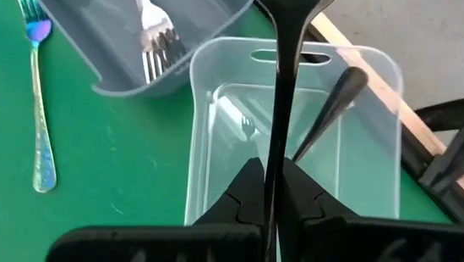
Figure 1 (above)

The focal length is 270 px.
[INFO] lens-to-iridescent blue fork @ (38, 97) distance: 26 centimetres
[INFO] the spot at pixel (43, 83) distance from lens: 26 centimetres
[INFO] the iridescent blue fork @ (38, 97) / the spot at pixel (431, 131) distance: 39 centimetres
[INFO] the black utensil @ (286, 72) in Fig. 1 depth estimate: 7 centimetres
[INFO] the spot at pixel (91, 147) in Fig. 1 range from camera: 26 centimetres
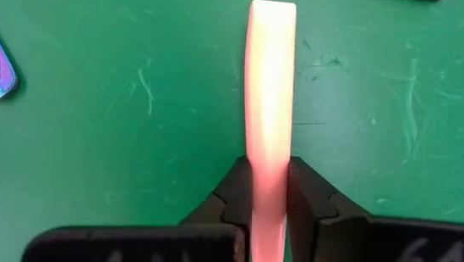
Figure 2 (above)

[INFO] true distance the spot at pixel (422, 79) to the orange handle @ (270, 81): 6 centimetres
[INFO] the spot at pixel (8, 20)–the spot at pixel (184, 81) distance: 7 centimetres
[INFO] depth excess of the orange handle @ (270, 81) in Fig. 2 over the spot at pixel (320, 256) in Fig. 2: 3 centimetres
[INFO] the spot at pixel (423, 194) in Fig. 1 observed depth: 24 centimetres
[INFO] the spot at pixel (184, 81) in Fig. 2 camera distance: 10 centimetres
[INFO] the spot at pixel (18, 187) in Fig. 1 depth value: 25 centimetres
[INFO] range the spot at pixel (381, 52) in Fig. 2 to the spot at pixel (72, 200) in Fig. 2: 13 centimetres
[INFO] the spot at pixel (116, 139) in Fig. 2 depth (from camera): 10 centimetres
